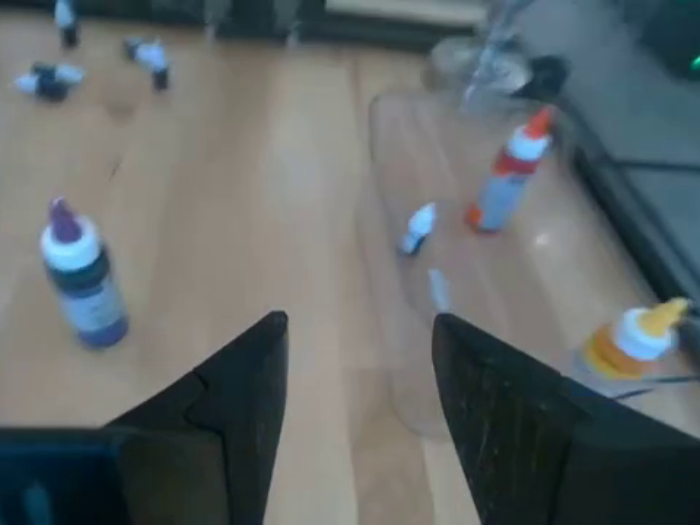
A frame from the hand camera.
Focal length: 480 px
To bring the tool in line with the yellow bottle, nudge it right.
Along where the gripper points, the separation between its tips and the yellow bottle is 5 in.
